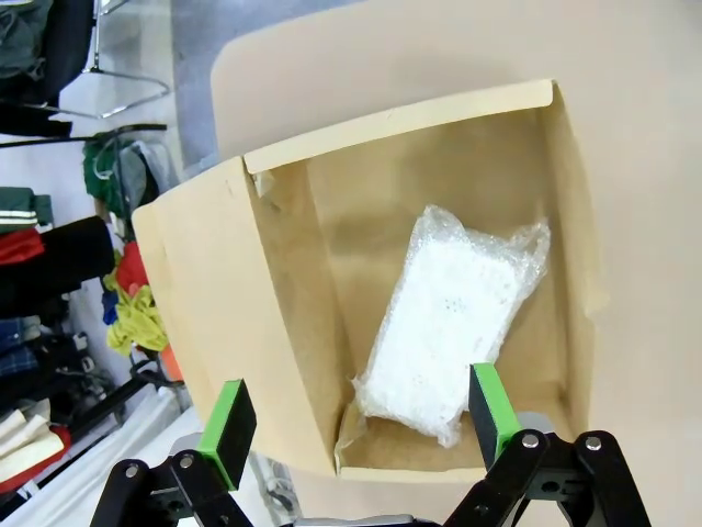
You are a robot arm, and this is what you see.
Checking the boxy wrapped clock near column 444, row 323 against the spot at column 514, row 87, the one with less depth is the spot at column 514, row 87.
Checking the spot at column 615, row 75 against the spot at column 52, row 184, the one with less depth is the spot at column 615, row 75.
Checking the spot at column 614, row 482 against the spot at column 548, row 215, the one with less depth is the spot at column 614, row 482.
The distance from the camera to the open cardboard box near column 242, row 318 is 0.28 metres.
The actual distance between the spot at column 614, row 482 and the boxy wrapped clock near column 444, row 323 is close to 0.18 metres.
